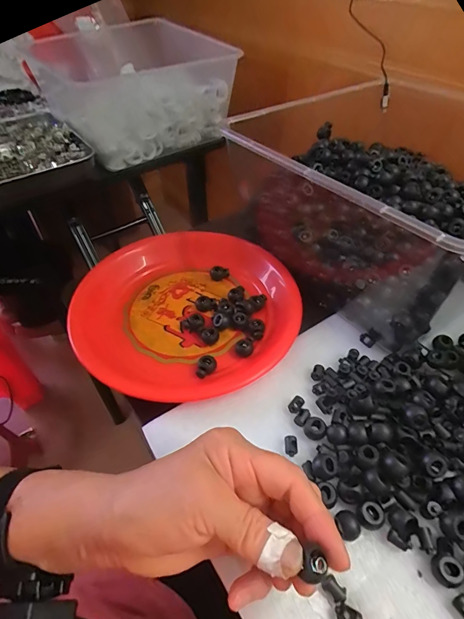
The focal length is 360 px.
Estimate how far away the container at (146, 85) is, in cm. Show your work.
Edge pixels: (24, 56), (241, 56)
Real size ≈ 37.1 cm
Size in the image = 241 - 24 = 217 px
Distance = focal length * real size / size in the image = 360 * 37.1 / 217 = 61.5 cm
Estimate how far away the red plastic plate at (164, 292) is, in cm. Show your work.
Edge pixels: (67, 316), (302, 316)
Real size ≈ 24.4 cm
Size in the image = 302 - 67 = 235 px
Distance = focal length * real size / size in the image = 360 * 24.4 / 235 = 37.4 cm
